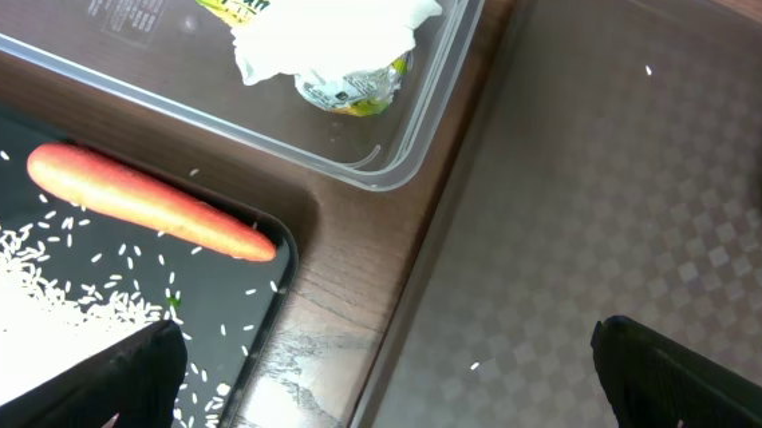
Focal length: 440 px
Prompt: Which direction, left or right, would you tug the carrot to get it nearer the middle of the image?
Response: Right.

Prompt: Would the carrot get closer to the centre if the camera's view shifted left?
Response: Yes.

